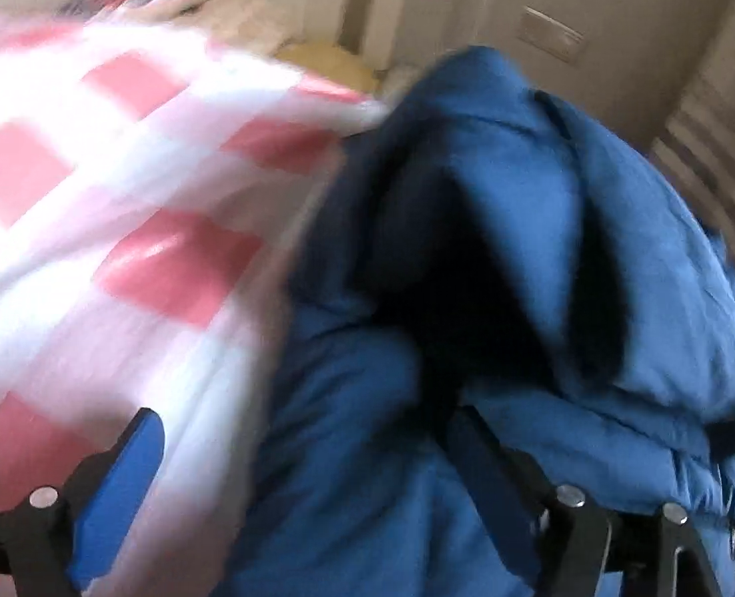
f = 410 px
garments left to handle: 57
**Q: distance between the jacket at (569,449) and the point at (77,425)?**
6.5 in.

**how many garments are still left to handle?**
57 garments

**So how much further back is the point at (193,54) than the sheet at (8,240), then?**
4.9 in.

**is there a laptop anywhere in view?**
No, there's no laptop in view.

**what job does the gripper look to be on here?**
handling a piece of clothing

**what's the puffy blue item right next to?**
a checked cloth

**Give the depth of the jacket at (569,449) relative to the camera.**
4.5 in.

